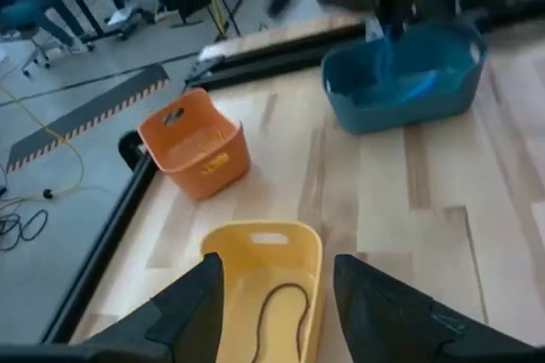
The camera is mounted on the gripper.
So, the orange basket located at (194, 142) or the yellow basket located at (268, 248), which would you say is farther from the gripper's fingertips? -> The orange basket
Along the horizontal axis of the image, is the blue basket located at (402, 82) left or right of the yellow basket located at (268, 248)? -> Right
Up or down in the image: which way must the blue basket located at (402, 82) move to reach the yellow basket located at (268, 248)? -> Down
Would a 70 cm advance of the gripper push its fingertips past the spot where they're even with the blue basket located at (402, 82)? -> Yes
